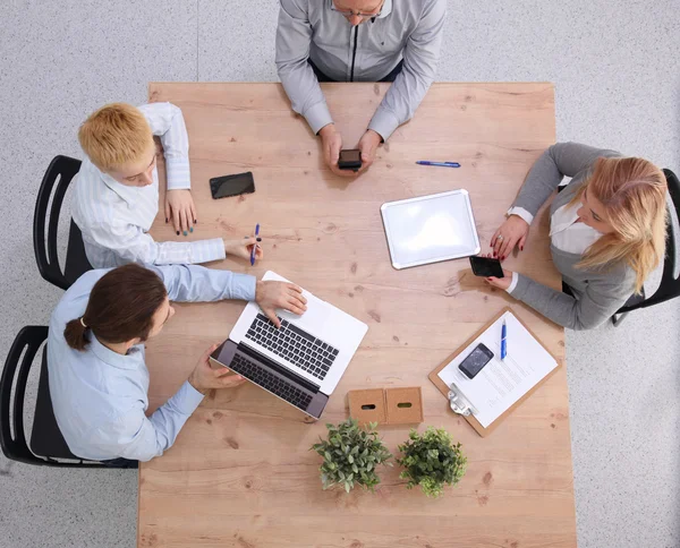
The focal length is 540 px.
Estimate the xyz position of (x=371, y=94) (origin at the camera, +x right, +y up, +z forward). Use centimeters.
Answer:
(9, 54, 161)

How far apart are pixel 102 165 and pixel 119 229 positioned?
0.17 m

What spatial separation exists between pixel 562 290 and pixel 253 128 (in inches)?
40.4

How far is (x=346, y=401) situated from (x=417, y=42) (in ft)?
3.54

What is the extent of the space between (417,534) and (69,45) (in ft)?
7.97

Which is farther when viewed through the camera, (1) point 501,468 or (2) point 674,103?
(2) point 674,103

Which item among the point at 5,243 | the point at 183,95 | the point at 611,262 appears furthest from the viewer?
the point at 5,243

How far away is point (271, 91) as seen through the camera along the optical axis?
1.60 meters

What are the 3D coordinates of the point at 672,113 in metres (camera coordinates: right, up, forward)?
(1.49, 0.72, 2.40)

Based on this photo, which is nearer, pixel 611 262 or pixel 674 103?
pixel 611 262

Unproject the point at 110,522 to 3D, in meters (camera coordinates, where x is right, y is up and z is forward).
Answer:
(-0.87, -0.94, 2.03)

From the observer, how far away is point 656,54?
96.6 inches

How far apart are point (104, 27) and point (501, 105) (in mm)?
1851

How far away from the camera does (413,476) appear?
1.32 meters

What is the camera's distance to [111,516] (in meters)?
2.04

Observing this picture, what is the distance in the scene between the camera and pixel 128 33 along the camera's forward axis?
2.42 meters

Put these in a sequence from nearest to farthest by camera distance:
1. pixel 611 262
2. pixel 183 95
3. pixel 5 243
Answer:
pixel 611 262
pixel 183 95
pixel 5 243

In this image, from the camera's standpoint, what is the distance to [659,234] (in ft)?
4.19

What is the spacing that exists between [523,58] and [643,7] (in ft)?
2.05

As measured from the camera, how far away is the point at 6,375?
4.58ft

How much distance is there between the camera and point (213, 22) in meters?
2.45

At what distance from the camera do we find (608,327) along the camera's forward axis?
2211 millimetres

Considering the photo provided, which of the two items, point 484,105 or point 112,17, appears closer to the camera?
point 484,105
